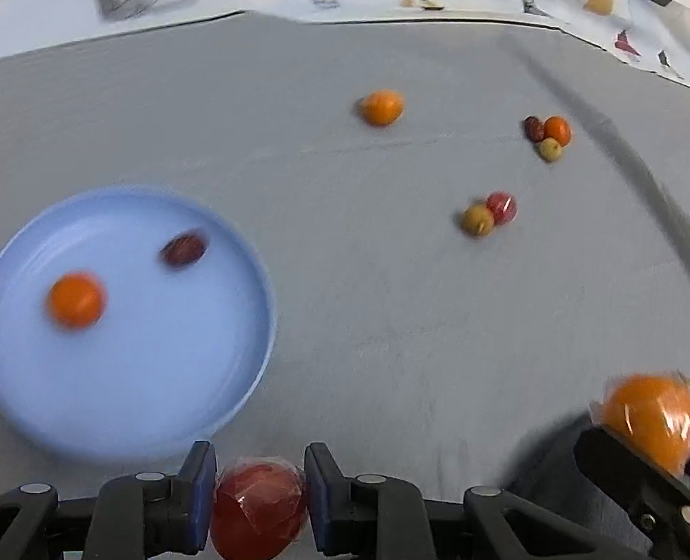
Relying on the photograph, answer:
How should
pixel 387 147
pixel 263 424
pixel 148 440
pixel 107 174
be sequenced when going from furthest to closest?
pixel 387 147
pixel 107 174
pixel 263 424
pixel 148 440

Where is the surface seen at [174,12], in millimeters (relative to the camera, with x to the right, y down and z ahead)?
(-176, -303, 507)

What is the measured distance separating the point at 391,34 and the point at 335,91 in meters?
0.152

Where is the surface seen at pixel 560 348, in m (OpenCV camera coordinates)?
(0.191, 0.056, 0.432)

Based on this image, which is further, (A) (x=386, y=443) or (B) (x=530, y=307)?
(B) (x=530, y=307)

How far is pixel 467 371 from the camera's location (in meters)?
0.393

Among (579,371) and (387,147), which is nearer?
(579,371)

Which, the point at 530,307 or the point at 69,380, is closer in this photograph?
the point at 69,380

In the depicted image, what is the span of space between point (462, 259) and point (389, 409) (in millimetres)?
157

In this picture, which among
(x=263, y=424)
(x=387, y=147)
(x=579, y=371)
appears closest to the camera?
(x=263, y=424)

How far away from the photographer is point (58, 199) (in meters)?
0.364

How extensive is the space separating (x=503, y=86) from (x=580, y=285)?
27.3 cm

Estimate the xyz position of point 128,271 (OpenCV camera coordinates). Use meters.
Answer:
(-0.151, -0.008, 0.347)

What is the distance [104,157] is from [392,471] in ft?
1.097

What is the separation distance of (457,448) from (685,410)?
22.0 cm

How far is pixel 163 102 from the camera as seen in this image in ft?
1.458

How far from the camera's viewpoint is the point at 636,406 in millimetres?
160

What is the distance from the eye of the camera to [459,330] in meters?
0.409

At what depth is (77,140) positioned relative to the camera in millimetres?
398

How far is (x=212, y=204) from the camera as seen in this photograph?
0.404 metres

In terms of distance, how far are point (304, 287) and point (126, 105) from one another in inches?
9.45

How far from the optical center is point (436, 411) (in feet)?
1.208

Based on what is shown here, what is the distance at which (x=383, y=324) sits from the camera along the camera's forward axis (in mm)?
392
